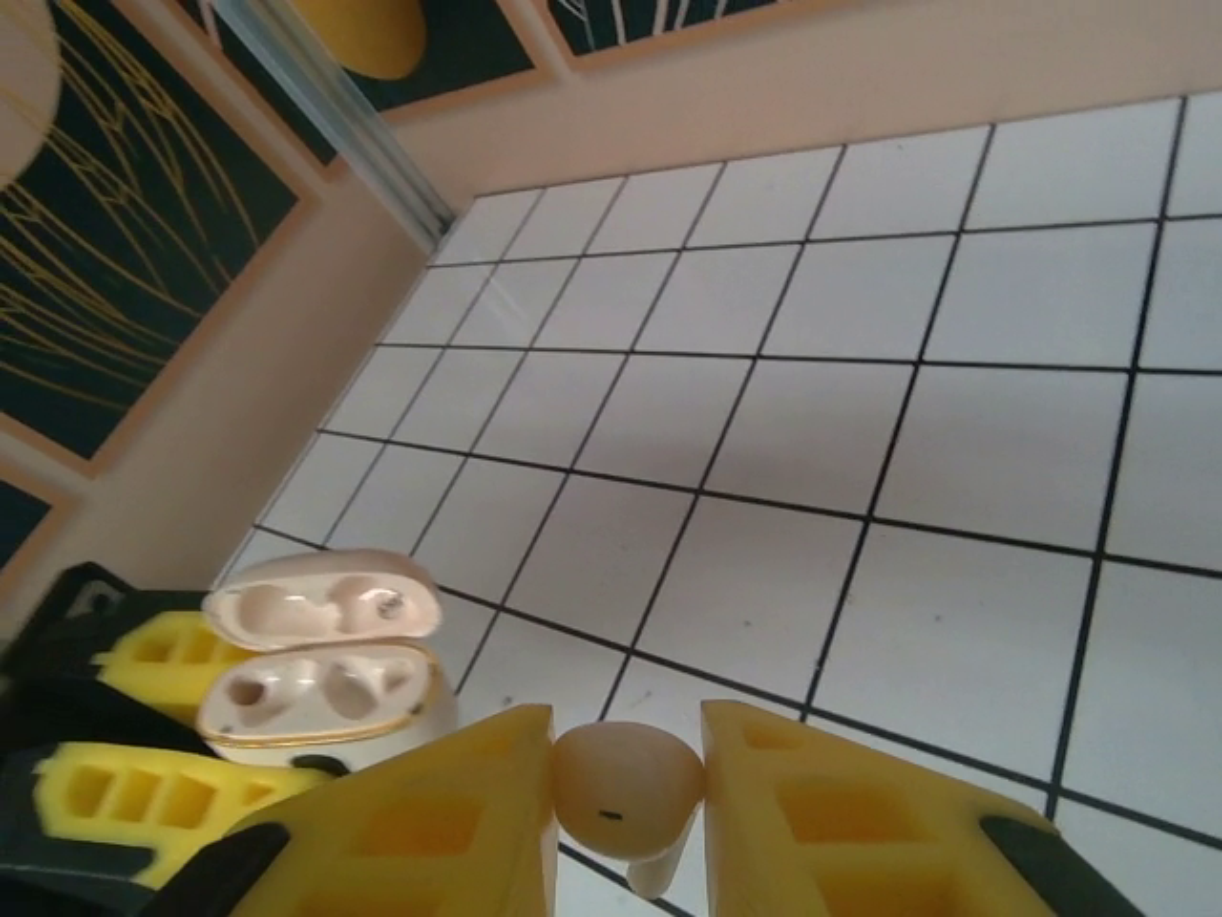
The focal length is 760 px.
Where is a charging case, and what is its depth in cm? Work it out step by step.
Location: (316, 698)
Opposite edges: (326, 553), (326, 768)
Apparent size = 768 - 553 = 215 px
Physical size: about 4.5 cm
Depth = focal length * physical size / apparent size = 760 * 4.5 / 215 = 15.9 cm
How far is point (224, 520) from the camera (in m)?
0.703
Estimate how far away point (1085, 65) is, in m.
0.439
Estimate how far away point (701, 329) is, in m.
0.516
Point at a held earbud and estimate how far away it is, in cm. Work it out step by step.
Location: (621, 770)
Opposite edges: (598, 855), (646, 724)
Apparent size = sqrt((646 - 598)^2 + (855 - 724)^2) = 140 px
Physical size: about 1.5 cm
Depth = focal length * physical size / apparent size = 760 * 1.5 / 140 = 8.1 cm
